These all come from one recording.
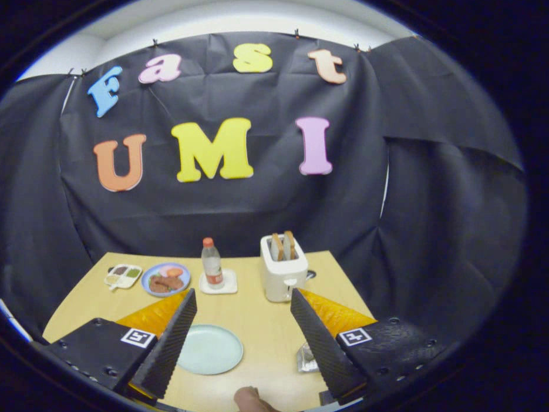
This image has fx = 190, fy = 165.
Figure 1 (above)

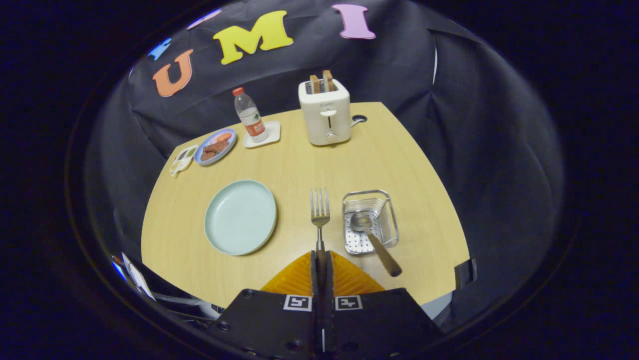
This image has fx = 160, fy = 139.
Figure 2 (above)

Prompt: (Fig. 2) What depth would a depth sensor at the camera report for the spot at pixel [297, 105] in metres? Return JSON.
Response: {"estimate_m": 0.692}

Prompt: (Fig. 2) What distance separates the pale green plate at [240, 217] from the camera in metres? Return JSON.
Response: {"estimate_m": 0.343}

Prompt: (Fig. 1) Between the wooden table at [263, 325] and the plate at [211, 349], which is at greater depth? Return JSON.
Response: {"estimate": "wooden table"}

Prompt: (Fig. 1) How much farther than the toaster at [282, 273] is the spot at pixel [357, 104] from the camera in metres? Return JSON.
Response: {"estimate_m": 0.285}

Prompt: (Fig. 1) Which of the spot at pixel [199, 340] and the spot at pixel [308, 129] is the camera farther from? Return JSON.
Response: {"estimate": "spot at pixel [308, 129]"}

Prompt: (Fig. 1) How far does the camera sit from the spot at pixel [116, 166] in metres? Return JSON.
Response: {"estimate_m": 0.669}

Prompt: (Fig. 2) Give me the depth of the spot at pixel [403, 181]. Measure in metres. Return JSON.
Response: {"estimate_m": 0.361}

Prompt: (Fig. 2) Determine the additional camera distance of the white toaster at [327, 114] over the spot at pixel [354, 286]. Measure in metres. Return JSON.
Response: {"estimate_m": 0.264}

